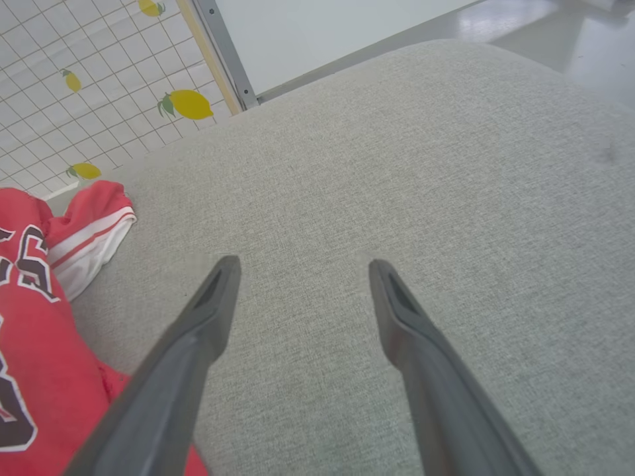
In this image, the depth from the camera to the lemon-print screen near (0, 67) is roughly 60.4cm.
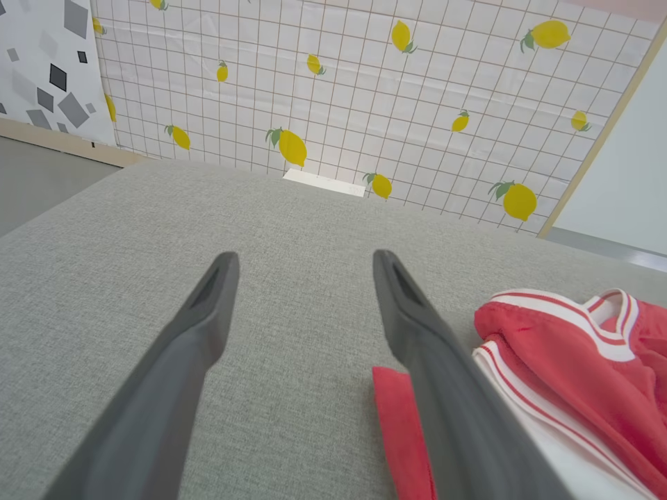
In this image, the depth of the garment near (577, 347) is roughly 18.1cm.
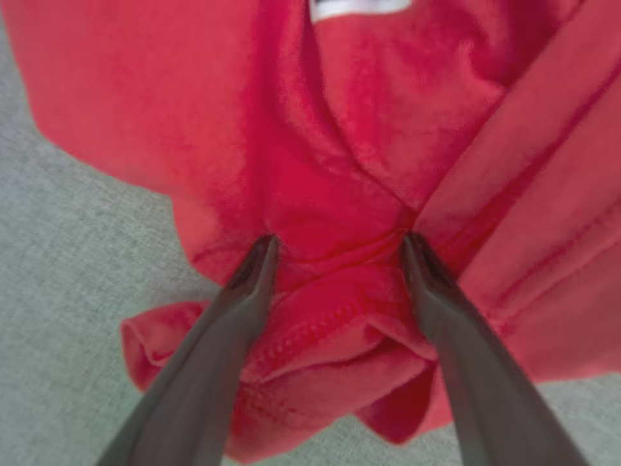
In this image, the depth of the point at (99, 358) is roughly 8.8cm.
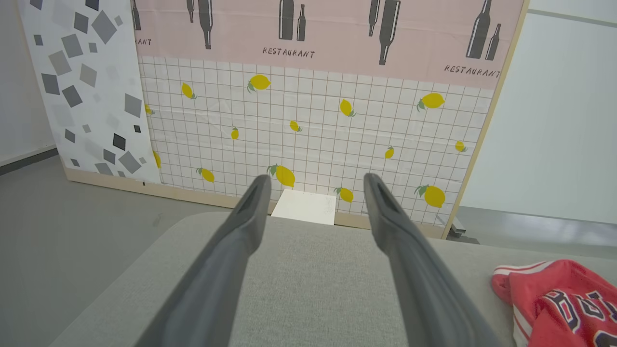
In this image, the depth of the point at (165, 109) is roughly 89.7cm.
